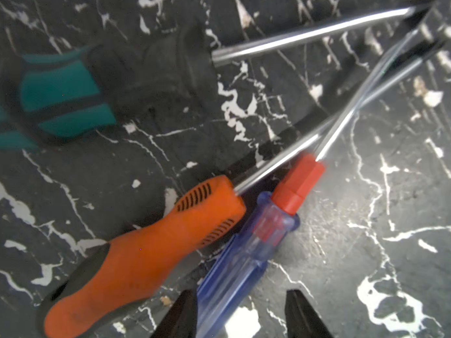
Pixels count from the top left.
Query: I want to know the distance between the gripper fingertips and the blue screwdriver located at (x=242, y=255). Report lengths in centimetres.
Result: 2.0 centimetres
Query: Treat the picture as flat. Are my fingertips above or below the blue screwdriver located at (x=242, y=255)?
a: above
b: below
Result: b: below
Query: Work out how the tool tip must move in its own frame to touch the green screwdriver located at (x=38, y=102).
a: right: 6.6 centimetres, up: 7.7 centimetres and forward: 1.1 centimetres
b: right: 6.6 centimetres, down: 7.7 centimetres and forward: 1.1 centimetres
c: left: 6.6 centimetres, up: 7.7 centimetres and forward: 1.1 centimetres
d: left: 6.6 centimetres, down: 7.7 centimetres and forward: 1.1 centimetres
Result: c: left: 6.6 centimetres, up: 7.7 centimetres and forward: 1.1 centimetres
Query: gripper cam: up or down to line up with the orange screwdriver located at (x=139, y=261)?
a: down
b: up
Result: b: up
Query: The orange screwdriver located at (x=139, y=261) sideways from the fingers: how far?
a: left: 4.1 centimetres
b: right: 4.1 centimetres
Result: a: left: 4.1 centimetres
